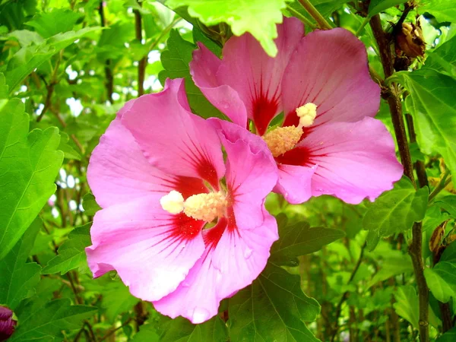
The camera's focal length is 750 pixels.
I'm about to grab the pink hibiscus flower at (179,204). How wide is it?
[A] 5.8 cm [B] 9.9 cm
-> B
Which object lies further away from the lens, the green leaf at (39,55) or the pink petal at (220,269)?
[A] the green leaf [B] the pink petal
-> A
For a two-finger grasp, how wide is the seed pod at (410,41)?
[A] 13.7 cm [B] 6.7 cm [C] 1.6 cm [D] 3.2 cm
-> C
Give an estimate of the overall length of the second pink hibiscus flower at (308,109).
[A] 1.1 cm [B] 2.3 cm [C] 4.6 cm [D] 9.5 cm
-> D
